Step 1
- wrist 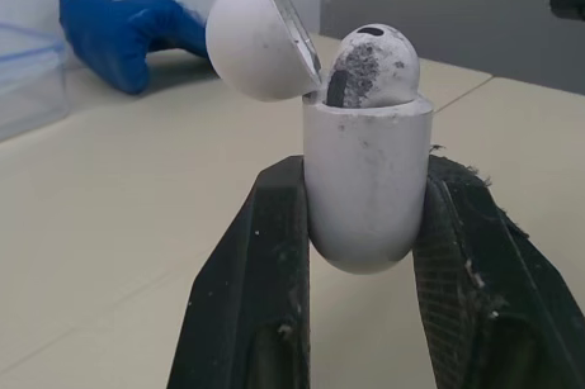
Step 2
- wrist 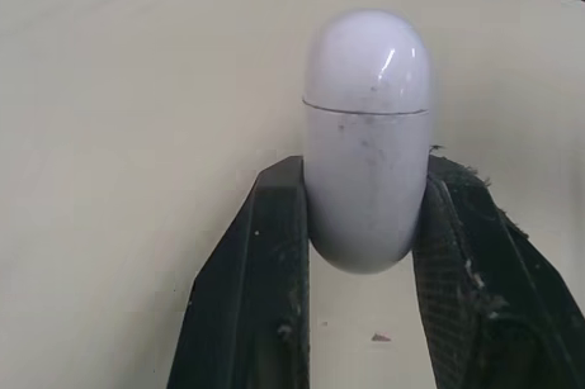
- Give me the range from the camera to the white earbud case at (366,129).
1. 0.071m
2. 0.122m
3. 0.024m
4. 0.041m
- 1. 0.071m
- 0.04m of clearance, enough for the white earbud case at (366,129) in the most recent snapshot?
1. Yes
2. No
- 1. Yes
